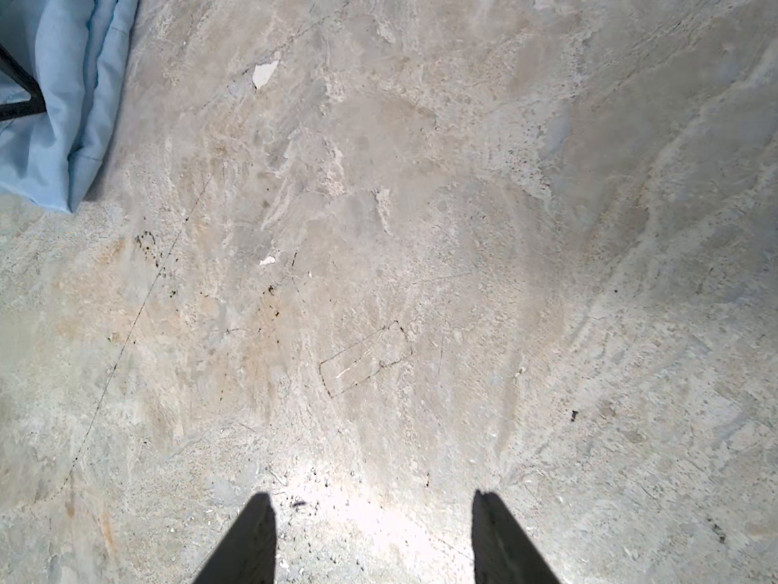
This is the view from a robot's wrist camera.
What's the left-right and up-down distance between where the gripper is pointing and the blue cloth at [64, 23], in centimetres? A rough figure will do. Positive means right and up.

[-22, 8]

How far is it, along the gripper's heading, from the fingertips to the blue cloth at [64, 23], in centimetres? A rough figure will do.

31

